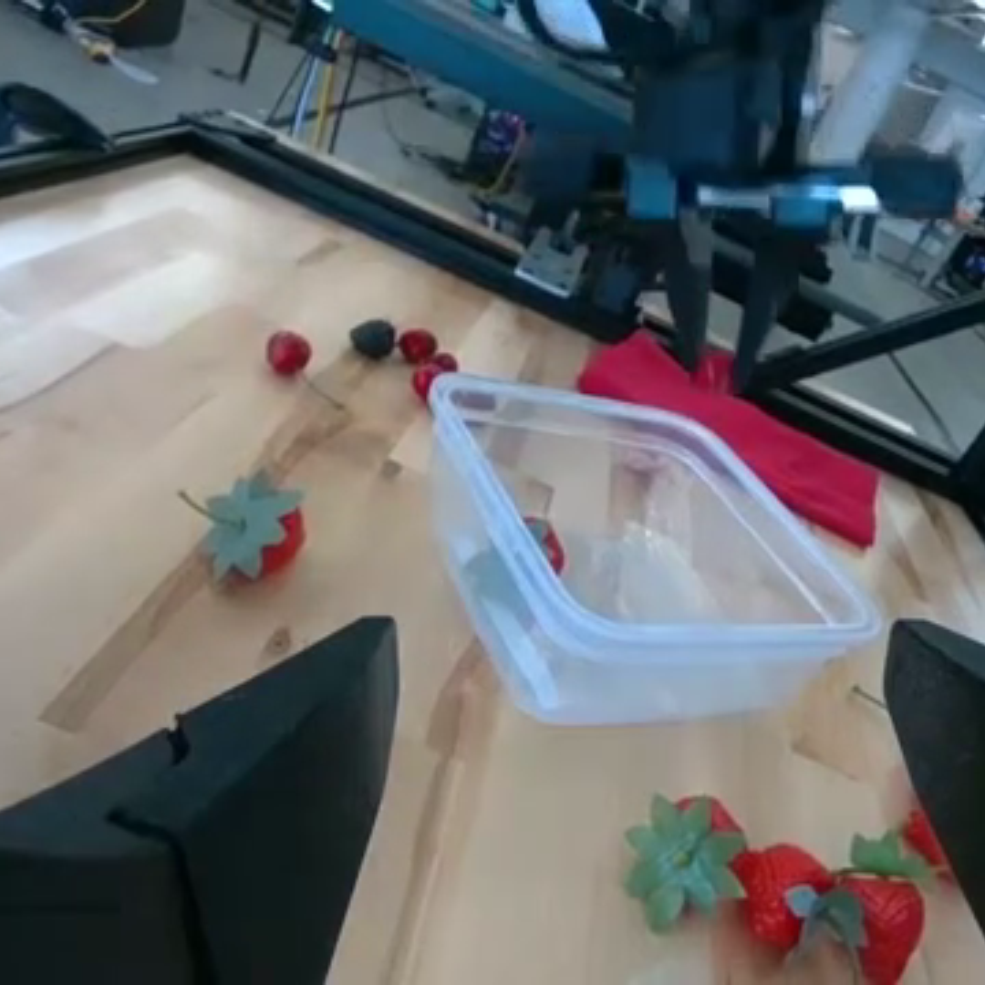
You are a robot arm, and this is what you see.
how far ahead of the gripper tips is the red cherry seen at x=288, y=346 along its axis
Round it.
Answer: 38 cm ahead.
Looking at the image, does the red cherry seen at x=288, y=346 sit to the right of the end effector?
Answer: no
